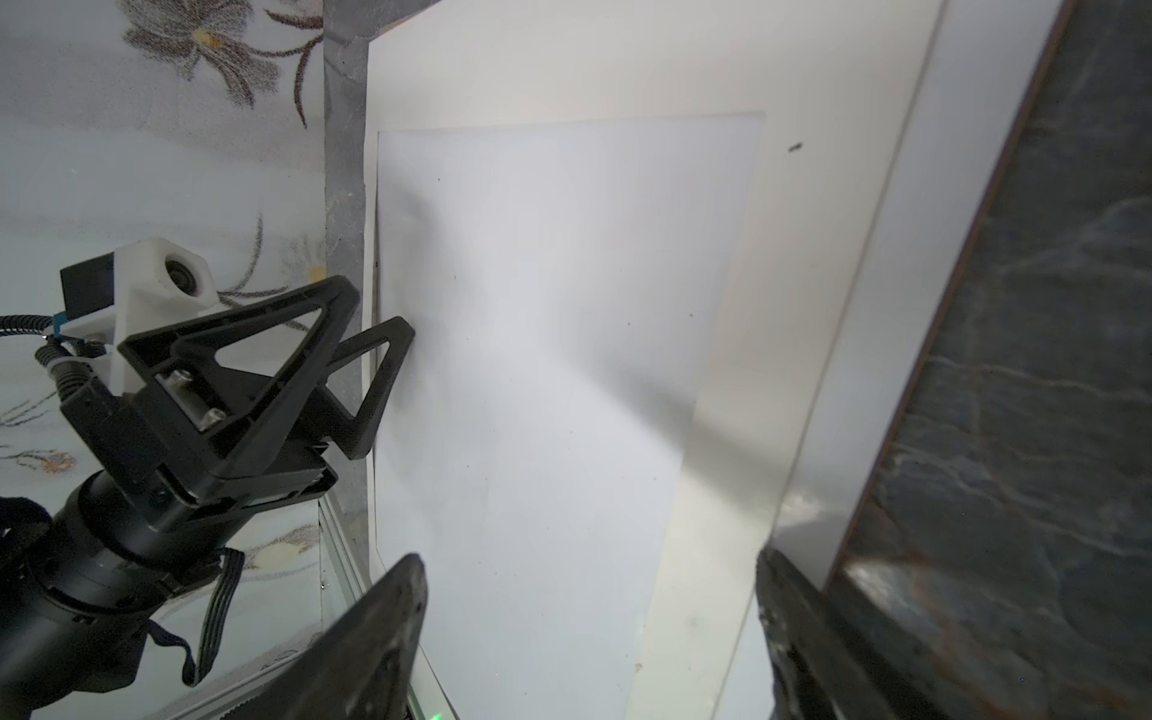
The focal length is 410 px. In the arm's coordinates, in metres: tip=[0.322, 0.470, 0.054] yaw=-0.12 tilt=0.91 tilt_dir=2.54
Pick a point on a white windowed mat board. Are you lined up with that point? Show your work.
White windowed mat board: pixel (630, 161)
Spot straight below the gripper: (670, 527)
Error right in the picture ≈ -0.010 m
Error up in the picture ≈ 0.095 m
Picture right, in the arm's axes = (cos(yaw), sin(yaw)) = (cos(-0.12), sin(-0.12)) = (0.993, -0.120)
Picture up, in the arm's axes = (-sin(yaw), cos(yaw)) = (0.120, 0.993)
Move = error right × picture right + error up × picture up = -0.010 × (0.993, -0.120) + 0.095 × (0.120, 0.993) = (0.001, 0.096) m
Goal = tip + move = (0.322, 0.470) + (0.001, 0.096) = (0.323, 0.566) m
Distance to move = √(0.001² + 0.096²) = 0.096 m
Lined up (within 0.02 m)? 0.096 ≥ 0.02, so no
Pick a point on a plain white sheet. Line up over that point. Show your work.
Plain white sheet: pixel (558, 236)
Spot straight below the gripper: (670, 527)
Error right in the picture ≈ -0.043 m
Error up in the picture ≈ 0.080 m
Picture right, in the arm's axes = (cos(yaw), sin(yaw)) = (cos(-0.12), sin(-0.12)) = (0.993, -0.120)
Picture up, in the arm's axes = (-sin(yaw), cos(yaw)) = (0.120, 0.993)
Move = error right × picture right + error up × picture up = -0.043 × (0.993, -0.120) + 0.080 × (0.120, 0.993) = (-0.033, 0.085) m
Goal = tip + move = (0.322, 0.470) + (-0.033, 0.085) = (0.289, 0.555) m
Distance to move = √((-0.033)² + 0.085²) = 0.091 m
Already lined up (within 0.02 m)? 0.091 ≥ 0.02, so no
